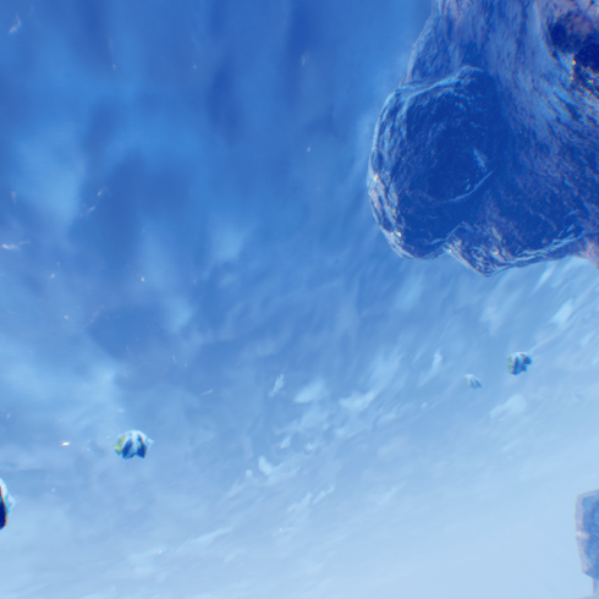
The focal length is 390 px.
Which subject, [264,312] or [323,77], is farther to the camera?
[264,312]

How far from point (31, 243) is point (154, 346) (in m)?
4.51

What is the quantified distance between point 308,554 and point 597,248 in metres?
36.4

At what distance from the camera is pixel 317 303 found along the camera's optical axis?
43.1ft

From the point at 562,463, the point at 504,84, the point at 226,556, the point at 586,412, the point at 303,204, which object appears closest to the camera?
the point at 504,84

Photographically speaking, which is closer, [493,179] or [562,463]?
[493,179]

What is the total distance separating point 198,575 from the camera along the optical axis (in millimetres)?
28261

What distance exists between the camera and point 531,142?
19.9 ft

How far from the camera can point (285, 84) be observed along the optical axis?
849 cm

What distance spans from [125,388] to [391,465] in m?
19.2

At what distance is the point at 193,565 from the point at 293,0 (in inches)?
1248

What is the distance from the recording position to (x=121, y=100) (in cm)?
768

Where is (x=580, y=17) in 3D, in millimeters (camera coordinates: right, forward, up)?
(2877, 4264, 2884)

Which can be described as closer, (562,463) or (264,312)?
(264,312)

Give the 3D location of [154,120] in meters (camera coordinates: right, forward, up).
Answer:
(-2.96, 8.08, 3.62)

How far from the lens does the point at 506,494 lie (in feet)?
141

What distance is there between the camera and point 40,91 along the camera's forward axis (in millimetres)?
7174

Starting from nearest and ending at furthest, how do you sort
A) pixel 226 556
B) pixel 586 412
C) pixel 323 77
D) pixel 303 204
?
pixel 323 77
pixel 303 204
pixel 226 556
pixel 586 412

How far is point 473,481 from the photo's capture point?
3468 centimetres

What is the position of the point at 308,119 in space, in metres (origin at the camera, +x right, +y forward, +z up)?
(0.19, 9.11, 4.06)

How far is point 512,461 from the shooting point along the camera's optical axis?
113 ft

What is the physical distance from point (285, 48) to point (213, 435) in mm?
14114

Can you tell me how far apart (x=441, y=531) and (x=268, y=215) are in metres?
49.3
